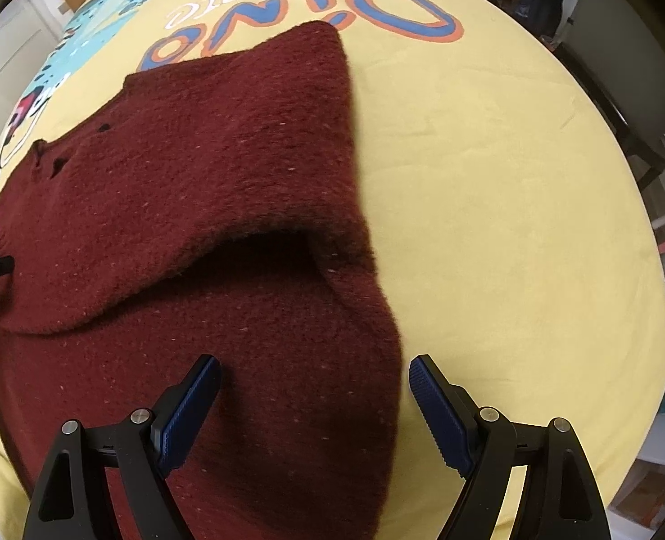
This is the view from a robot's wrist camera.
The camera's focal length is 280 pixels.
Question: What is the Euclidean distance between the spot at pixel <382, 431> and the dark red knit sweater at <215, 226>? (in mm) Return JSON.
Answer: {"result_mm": 118}

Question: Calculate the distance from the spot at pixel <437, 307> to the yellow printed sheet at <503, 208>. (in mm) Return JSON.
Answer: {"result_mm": 71}

